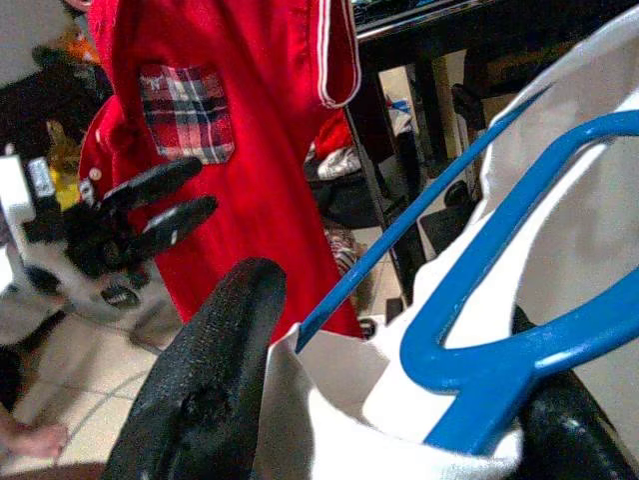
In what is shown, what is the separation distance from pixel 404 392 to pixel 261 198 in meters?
0.402

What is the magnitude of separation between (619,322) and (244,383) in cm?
5.5

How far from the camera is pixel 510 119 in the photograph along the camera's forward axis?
0.173 m

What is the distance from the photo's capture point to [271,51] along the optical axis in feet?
1.368

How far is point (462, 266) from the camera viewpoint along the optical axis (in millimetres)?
77

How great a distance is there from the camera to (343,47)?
0.412m

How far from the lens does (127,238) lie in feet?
1.037

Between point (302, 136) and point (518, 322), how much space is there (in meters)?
0.425

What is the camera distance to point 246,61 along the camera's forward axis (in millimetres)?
412

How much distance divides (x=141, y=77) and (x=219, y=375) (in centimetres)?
44.0

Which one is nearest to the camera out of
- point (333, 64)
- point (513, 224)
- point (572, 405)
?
point (572, 405)

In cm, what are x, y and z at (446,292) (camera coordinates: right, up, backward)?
(2.3, -1.0, -7.3)

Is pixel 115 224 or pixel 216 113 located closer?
pixel 115 224

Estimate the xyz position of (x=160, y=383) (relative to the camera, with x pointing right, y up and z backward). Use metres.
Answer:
(-0.024, -0.022, -0.061)

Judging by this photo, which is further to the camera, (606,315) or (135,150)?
(135,150)

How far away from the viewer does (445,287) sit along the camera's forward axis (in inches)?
2.93

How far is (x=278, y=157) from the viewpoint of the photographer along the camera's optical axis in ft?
1.462

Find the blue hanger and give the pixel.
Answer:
[529, 352]
